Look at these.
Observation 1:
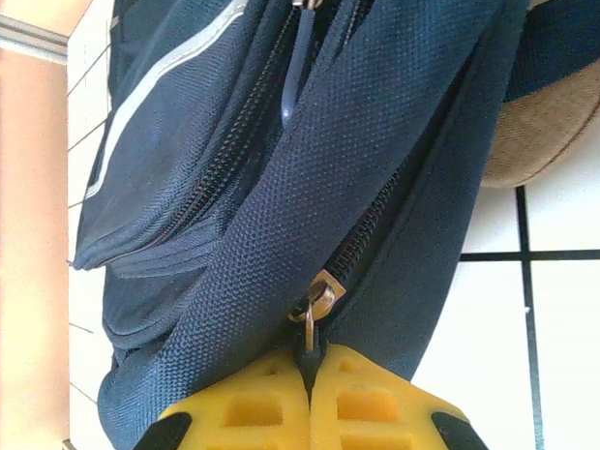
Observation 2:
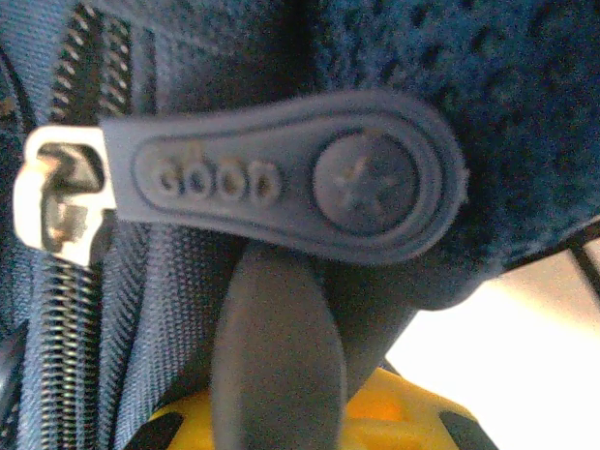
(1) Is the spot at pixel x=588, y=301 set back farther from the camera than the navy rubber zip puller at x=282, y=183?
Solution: yes
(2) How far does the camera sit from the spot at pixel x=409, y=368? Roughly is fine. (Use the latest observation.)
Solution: roughly 5 inches
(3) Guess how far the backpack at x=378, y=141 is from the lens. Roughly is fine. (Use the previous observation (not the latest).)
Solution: roughly 3 inches
